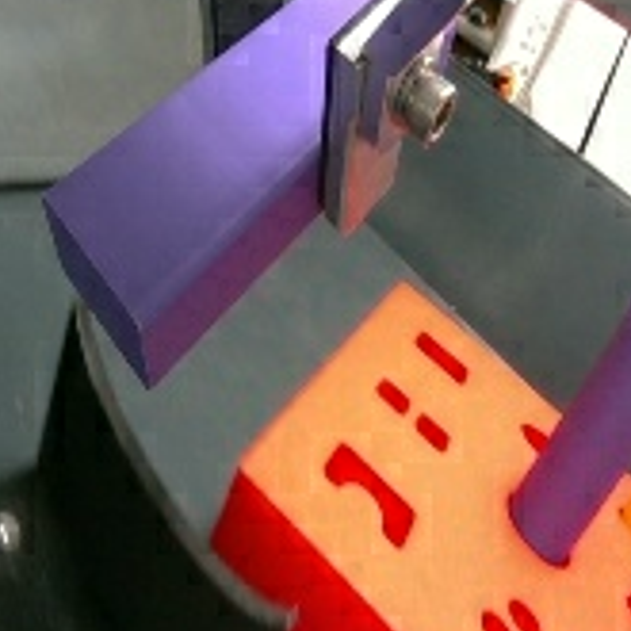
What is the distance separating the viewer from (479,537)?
0.293 m

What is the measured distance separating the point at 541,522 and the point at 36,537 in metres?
0.229

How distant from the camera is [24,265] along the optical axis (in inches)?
13.28

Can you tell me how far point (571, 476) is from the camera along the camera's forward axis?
0.960ft

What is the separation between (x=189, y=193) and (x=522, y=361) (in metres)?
0.487

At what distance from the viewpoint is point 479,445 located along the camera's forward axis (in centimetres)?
34.6

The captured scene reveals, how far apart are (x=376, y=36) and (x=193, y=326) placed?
5.5 cm

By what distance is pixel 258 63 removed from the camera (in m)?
0.134

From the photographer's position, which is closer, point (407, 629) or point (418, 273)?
point (407, 629)

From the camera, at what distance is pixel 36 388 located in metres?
0.287

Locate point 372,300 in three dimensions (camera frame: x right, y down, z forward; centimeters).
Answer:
(4.9, -1.1, 52.2)

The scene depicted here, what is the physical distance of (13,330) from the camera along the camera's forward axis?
0.302 metres

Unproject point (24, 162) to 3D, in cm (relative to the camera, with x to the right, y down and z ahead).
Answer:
(-19.4, -7.6, 37.8)

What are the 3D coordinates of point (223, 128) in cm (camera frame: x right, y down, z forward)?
(-2.0, -3.0, 12.5)

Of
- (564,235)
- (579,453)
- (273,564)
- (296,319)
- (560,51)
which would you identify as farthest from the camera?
(560,51)

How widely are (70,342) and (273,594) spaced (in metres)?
0.114

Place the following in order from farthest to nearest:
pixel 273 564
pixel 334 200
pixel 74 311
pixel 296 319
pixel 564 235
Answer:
pixel 564 235 → pixel 296 319 → pixel 273 564 → pixel 74 311 → pixel 334 200

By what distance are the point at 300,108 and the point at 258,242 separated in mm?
25

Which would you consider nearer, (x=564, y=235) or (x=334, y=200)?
(x=334, y=200)

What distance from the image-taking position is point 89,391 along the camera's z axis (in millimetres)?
223

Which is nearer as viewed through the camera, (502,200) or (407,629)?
(407,629)

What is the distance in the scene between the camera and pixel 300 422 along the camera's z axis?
0.284 m

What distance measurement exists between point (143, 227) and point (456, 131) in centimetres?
51.8
